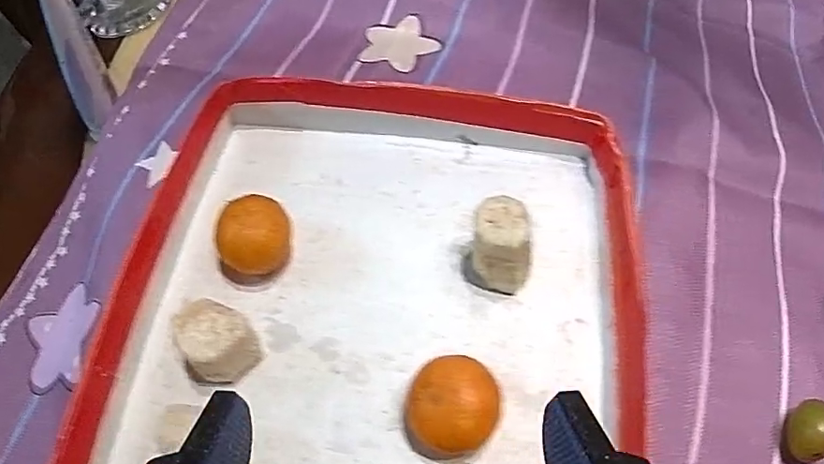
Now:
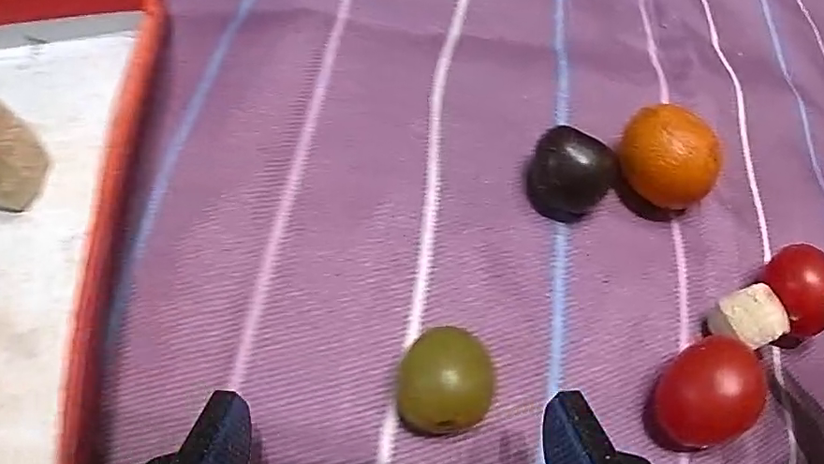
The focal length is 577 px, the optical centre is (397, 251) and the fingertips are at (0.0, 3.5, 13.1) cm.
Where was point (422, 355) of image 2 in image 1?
[804, 415]
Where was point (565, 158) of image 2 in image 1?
out of view
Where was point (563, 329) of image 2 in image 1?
out of view
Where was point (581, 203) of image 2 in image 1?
out of view
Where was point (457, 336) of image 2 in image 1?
[820, 404]
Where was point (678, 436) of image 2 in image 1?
out of view
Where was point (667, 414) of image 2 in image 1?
out of view
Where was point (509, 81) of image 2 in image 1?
[812, 238]
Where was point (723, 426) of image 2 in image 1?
out of view
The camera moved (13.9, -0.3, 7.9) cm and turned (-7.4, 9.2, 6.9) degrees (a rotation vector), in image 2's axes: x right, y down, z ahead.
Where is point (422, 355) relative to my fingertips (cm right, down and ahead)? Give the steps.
In image 1: (804, 415)
Lens distortion: too large to triangulate
Depth by eye ≈ 14.2 cm
Right of the camera = (x - centre x) * depth / focal length = (422 - 397) * 14.2 / 577 = 0.6 cm
Down from the camera = (y - centre y) * depth / focal length = (355 - 251) * 14.2 / 577 = 2.6 cm
From the fingertips = (right, down, depth) - fingertips = (0.6, 2.6, 14.2) - (0.0, 3.5, 13.1) = (0.6, -0.9, 1.1) cm
Between the fingers? maybe
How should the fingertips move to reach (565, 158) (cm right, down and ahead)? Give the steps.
In image 1: out of view, so can't triangulate
Depth by eye ≈ 17.1 cm
Right of the camera ≈ 5.2 cm
Down from the camera ≈ -2.9 cm
From the fingertips = (right, down, depth) - fingertips = (5.2, -2.9, 17.1) - (0.0, 3.5, 13.1) = (5.2, -6.4, 4.0) cm
Between the fingers? no
